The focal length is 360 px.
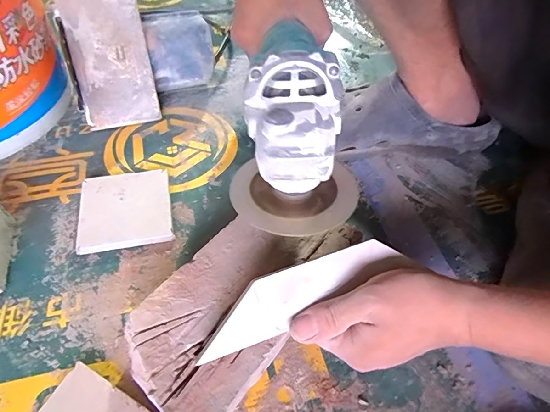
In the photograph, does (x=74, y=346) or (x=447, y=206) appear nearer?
(x=74, y=346)

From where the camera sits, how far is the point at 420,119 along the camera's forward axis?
42.3cm

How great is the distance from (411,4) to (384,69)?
0.973 ft

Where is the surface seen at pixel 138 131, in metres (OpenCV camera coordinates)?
(-0.188, -0.102, 0.485)

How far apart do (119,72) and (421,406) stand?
1.633 ft

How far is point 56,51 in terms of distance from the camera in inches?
18.23

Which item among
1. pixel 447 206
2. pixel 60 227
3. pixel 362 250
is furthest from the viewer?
pixel 447 206

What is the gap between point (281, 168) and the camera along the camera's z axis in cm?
24.2

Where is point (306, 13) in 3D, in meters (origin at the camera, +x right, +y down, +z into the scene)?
(0.027, -0.167, 0.319)

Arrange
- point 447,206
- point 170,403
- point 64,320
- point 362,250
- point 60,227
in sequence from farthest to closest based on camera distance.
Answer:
point 447,206
point 60,227
point 64,320
point 362,250
point 170,403

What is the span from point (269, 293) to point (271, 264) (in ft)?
0.168

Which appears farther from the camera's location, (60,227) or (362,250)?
(60,227)

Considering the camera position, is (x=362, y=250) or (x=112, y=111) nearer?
(x=362, y=250)

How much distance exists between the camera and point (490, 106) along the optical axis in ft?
1.217

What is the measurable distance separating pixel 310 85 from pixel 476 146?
11.76 inches

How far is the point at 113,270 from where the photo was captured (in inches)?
13.94

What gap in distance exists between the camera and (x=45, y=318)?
1.050 ft

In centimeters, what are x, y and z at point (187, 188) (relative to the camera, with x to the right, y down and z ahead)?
(-10.5, -2.1, 42.8)

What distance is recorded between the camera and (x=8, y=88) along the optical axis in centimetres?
40.0

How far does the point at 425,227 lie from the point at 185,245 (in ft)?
0.848

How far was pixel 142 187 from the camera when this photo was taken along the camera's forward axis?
414 mm

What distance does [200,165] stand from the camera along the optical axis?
452 millimetres

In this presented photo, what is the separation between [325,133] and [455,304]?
14.4cm
